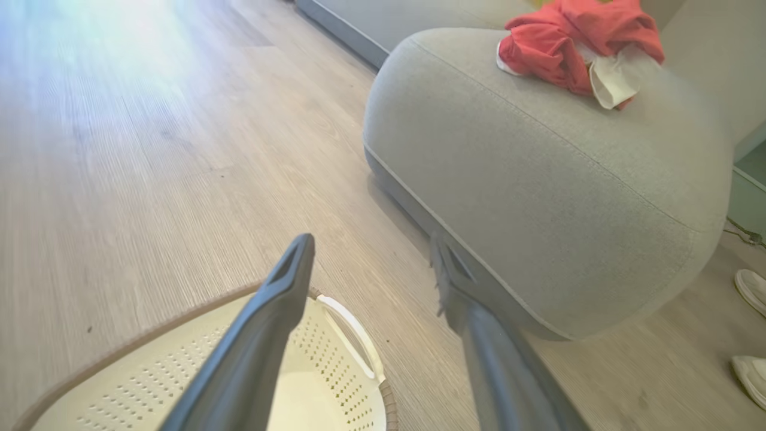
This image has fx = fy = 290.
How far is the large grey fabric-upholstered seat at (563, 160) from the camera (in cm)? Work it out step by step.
Physical size: about 52.5 cm
Edge pixels: (417, 33), (695, 276)
Size in pixels = sqrt((695 - 417)^2 + (276 - 33)^2) = 369 px
Depth = focal length * physical size / size in pixels = 290 * 52.5 / 369 = 41.3 cm
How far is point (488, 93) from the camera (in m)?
0.42
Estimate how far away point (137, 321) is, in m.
0.41
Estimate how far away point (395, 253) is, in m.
0.61
